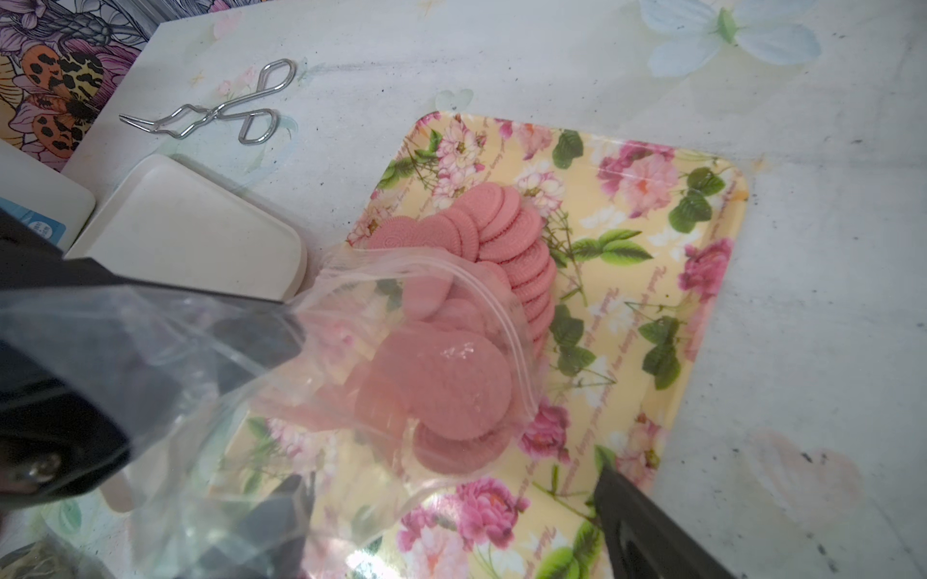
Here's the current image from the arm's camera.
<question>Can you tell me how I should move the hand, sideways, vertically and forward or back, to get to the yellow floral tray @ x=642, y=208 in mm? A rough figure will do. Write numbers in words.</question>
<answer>Right one hundred eight millimetres, up forty-nine millimetres, forward one hundred thirty millimetres.</answer>
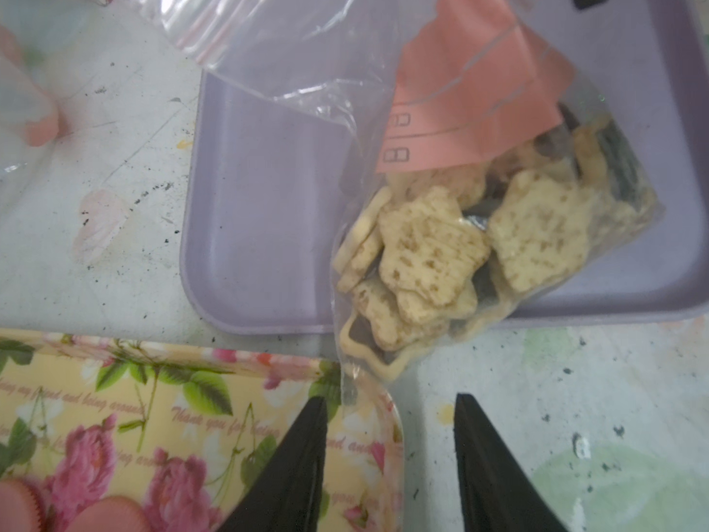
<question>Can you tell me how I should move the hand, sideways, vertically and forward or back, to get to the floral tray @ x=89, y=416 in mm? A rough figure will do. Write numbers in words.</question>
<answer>Left one hundred thirty-seven millimetres, down forty-seven millimetres, forward thirty-three millimetres.</answer>
